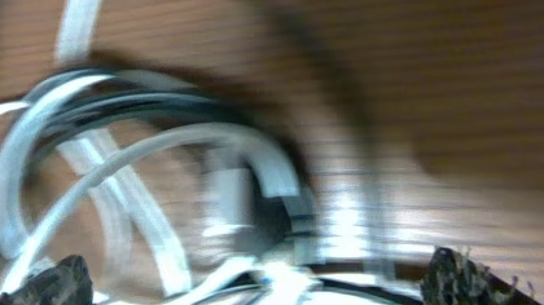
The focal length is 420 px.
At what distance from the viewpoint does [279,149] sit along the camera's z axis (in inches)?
5.22

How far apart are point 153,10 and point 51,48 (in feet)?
0.143

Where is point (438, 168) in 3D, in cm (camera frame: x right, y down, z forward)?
(4.7, 0.5, 12.2)

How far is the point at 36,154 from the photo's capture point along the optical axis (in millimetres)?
156

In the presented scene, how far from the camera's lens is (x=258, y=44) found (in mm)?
129

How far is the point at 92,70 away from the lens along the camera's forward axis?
14.3cm

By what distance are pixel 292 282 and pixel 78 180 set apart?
0.285 feet

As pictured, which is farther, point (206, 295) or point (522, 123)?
point (206, 295)

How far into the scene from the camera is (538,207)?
0.118 m

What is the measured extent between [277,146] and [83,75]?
74 mm

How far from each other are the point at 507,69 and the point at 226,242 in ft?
0.325

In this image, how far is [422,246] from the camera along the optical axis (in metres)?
0.128

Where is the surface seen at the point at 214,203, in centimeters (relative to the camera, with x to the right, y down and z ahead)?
(-2.0, 1.7, 14.1)

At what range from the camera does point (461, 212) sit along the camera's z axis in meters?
0.123

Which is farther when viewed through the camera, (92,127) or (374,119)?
(92,127)

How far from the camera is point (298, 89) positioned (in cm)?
12.8

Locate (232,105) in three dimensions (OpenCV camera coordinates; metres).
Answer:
(-0.013, -0.015, 0.134)

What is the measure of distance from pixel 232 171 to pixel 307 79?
0.125 feet

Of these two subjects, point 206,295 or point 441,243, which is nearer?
point 441,243

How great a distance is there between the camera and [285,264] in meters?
0.140

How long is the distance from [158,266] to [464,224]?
4.06 inches
